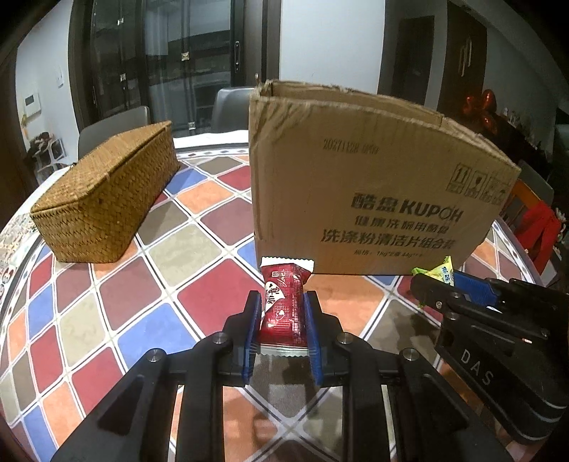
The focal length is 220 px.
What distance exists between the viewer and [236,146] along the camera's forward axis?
0.449 m

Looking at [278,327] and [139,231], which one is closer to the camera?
[278,327]

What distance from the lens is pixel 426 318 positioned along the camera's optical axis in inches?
6.62

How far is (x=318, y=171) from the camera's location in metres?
0.125

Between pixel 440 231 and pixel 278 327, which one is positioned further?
pixel 440 231

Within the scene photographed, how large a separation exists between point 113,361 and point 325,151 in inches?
9.19

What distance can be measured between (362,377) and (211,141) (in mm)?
546

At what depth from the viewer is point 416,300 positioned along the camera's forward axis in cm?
18.3

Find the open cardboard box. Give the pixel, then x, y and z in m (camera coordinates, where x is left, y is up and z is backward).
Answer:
(356, 171), at (-0.045, 0.043, -0.123)

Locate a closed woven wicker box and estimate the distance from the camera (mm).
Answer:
(107, 203), 181 mm

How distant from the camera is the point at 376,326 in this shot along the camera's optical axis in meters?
0.166

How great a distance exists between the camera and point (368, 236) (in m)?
0.163

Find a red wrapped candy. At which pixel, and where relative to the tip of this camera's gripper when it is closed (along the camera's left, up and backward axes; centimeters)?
(285,306), offset (-0.2, 0.2, 2.1)

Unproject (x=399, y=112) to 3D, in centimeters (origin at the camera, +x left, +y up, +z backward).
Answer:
(-14.3, 15.8, -20.5)

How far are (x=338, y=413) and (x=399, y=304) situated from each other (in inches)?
4.51

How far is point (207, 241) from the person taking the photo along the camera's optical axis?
9.21 inches

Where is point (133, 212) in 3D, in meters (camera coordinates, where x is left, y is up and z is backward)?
(0.191, 0.038, -0.234)

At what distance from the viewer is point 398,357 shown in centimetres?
6.7

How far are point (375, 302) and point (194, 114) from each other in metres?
1.545

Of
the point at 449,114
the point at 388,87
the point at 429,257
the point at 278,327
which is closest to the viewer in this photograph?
the point at 278,327

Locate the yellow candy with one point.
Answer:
[441,272]
